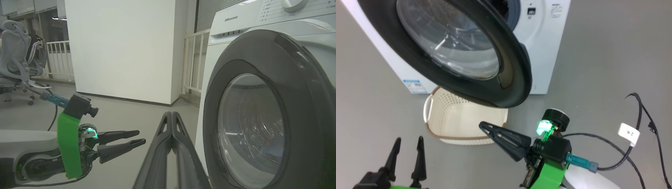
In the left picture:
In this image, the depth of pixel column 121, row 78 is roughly 1.7 meters.
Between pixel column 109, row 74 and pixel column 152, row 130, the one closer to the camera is pixel column 152, row 130.
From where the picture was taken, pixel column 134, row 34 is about 1.5 meters away.
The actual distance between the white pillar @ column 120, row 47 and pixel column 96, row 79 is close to 0.6 meters.
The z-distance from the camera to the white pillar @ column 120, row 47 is 1.6 meters.
